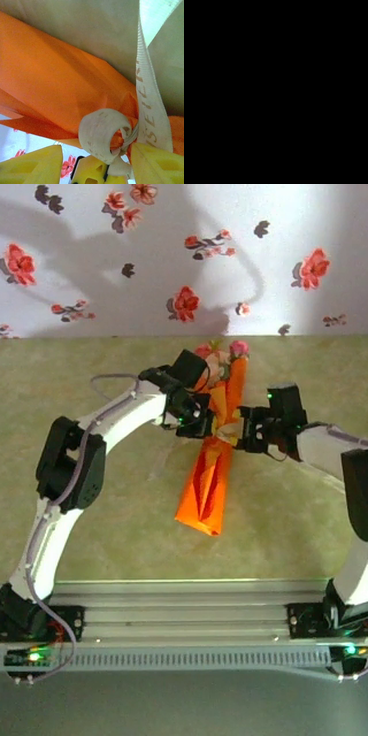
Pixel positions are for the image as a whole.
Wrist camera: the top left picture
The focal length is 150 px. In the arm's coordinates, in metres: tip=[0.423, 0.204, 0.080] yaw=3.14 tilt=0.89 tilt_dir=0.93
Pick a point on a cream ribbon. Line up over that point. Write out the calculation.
Cream ribbon: at (102, 134)
Spot straight below the gripper: (124, 109)
Gap right in the image ~ -0.002 m
Gap up in the image ~ 0.007 m (measured in the arm's xy plane; from this camera angle, the point appears below the landing spot)
Image right, in the arm's axes = (cos(yaw), sin(yaw)) = (cos(3.14), sin(3.14)) = (-1.000, 0.002)
Image up, in the arm's axes = (-sin(yaw), cos(yaw)) = (-0.002, -1.000)
Move = gap right * image right + gap up * image up = -0.002 * (-1.000, 0.002) + 0.007 * (-0.002, -1.000) = (0.002, -0.007) m
Target = tip + move = (0.423, 0.204) + (0.002, -0.007) = (0.425, 0.197) m
Length of the move = sqrt(0.002**2 + (-0.007)**2) = 0.007 m
Lined up to begin with (within 0.02 m)? 0.007 < 0.02, so yes
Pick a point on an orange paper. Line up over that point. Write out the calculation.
Orange paper: at (47, 73)
Spot straight below the gripper: (124, 109)
Gap right in the image ~ -0.061 m
Gap up in the image ~ 0.007 m
Image right, in the arm's axes = (cos(yaw), sin(yaw)) = (cos(3.14), sin(3.14)) = (-1.000, 0.002)
Image up, in the arm's axes = (-sin(yaw), cos(yaw)) = (-0.002, -1.000)
Move = gap right * image right + gap up * image up = -0.061 * (-1.000, 0.002) + 0.007 * (-0.002, -1.000) = (0.061, -0.007) m
Target = tip + move = (0.423, 0.204) + (0.061, -0.007) = (0.484, 0.197) m
Length of the move = sqrt(0.061**2 + (-0.007)**2) = 0.061 m
Lined up to begin with (within 0.02 m)? 0.061 >= 0.02, so no
